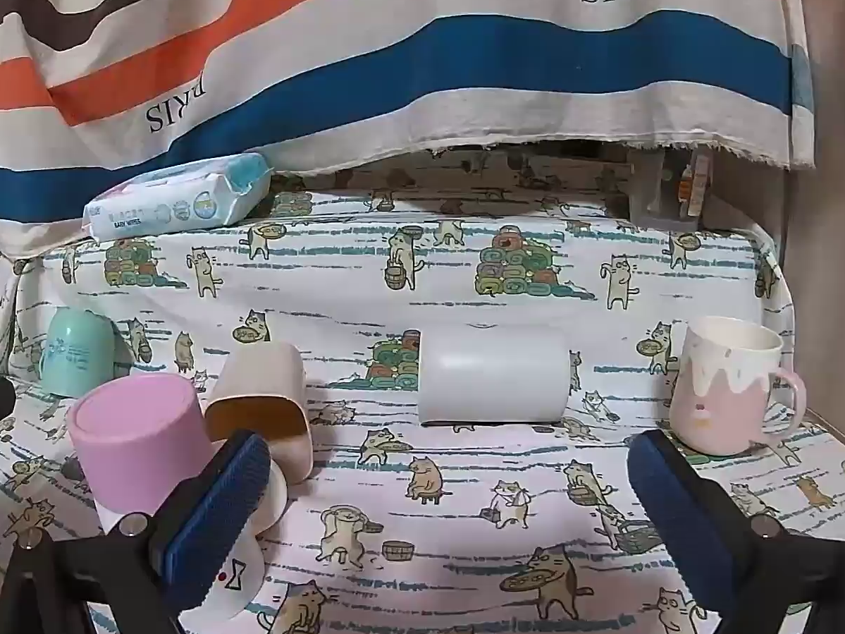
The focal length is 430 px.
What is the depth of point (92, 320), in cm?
33.5
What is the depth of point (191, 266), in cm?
36.7
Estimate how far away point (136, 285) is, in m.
0.364
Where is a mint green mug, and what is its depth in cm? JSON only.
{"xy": [83, 352], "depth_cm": 31.6}
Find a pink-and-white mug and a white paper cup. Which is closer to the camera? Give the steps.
Pink-and-white mug: at (729, 358), depth ~ 25.1 cm
White paper cup: at (475, 374), depth ~ 30.2 cm
Comparison: 25.1 < 30.2
Closer: pink-and-white mug
